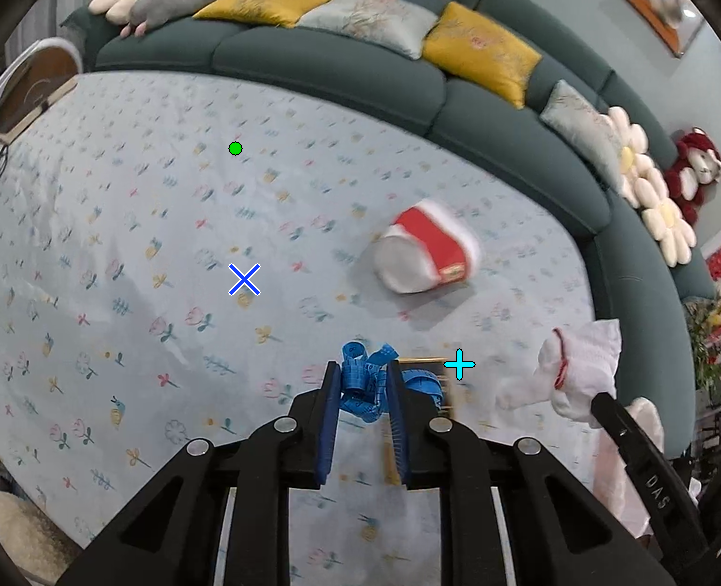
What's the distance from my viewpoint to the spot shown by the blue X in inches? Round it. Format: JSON {"estimate_in": 8}
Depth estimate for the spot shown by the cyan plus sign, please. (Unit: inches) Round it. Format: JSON {"estimate_in": 9}
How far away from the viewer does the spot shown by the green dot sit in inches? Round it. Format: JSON {"estimate_in": 11}
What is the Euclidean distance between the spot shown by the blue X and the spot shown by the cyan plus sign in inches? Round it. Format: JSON {"estimate_in": 7}
